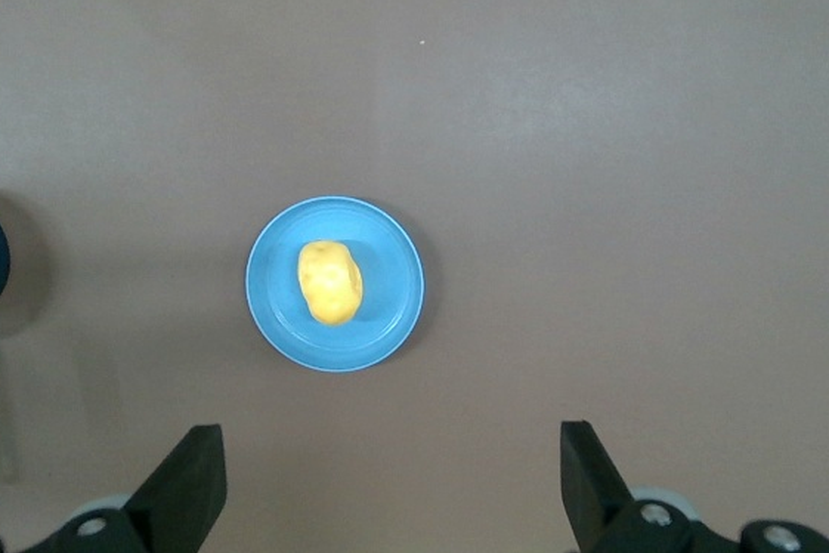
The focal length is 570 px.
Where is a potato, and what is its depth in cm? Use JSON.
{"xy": [331, 283], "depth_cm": 59.7}
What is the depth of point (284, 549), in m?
0.692
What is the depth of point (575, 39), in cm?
61.4
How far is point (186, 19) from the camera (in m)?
0.625
